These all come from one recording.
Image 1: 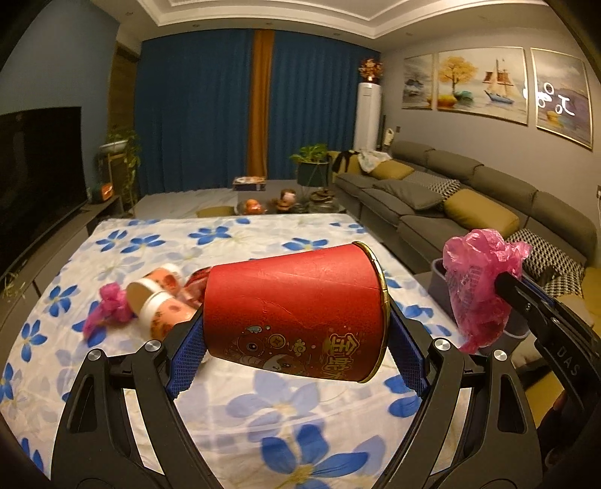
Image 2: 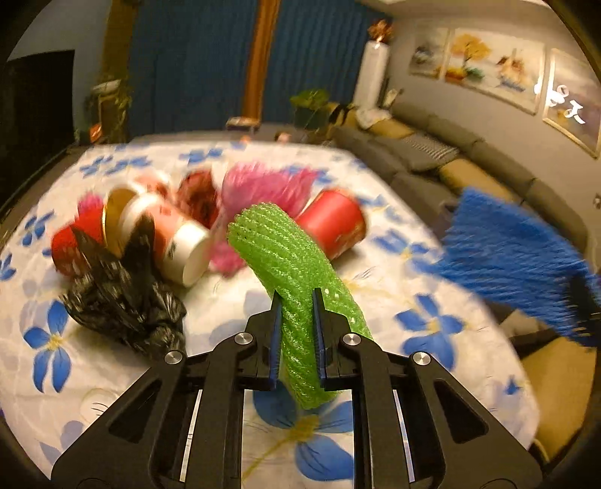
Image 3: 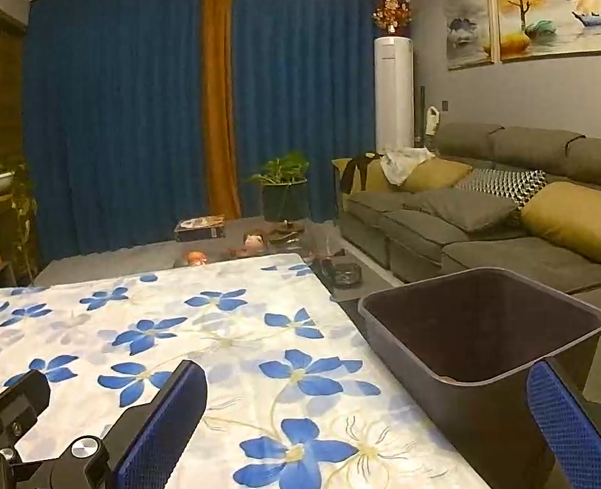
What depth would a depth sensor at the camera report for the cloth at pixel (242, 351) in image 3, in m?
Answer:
0.5
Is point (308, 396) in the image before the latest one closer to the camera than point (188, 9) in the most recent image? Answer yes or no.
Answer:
Yes
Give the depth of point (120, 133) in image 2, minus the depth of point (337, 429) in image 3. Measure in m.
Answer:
1.2
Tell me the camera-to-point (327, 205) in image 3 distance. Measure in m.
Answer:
3.7
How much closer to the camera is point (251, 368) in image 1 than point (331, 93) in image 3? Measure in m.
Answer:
3.2
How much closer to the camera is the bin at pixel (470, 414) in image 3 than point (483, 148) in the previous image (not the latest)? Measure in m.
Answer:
1.1
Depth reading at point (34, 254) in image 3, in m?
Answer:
2.6
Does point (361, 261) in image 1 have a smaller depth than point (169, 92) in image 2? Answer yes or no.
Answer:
Yes
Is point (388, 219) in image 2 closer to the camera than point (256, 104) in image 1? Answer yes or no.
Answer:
Yes
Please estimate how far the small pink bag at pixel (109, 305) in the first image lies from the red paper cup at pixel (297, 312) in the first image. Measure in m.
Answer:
0.3
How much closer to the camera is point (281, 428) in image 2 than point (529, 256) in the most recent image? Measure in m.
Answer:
1.3
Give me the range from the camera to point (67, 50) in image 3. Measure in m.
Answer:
2.7
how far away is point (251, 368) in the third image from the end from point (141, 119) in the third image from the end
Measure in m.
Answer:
3.4
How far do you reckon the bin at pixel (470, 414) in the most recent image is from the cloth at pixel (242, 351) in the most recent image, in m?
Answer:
0.3
